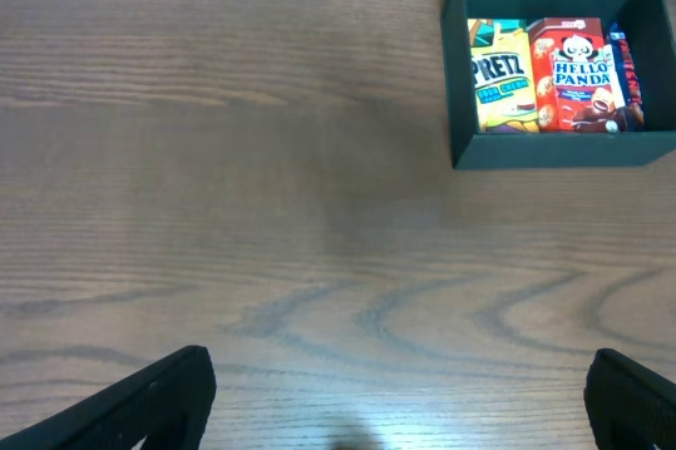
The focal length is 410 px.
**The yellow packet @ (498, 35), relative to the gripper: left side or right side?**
The answer is right.

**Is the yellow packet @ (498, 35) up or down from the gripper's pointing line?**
It's up.

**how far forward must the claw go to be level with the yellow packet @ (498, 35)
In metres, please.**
0.379 metres along the approach axis.

